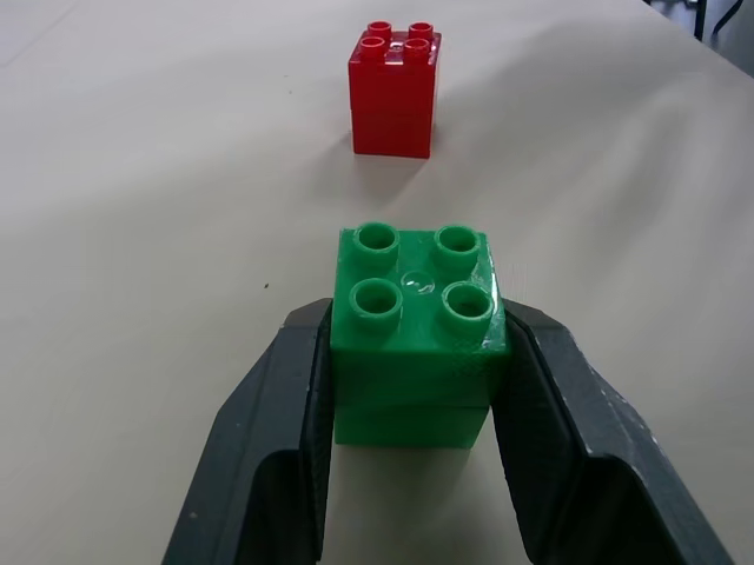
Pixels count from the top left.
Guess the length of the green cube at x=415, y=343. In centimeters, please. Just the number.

5

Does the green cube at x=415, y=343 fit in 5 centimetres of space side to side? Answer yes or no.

Yes

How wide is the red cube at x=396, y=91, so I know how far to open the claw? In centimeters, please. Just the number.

3

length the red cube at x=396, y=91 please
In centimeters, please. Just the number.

5

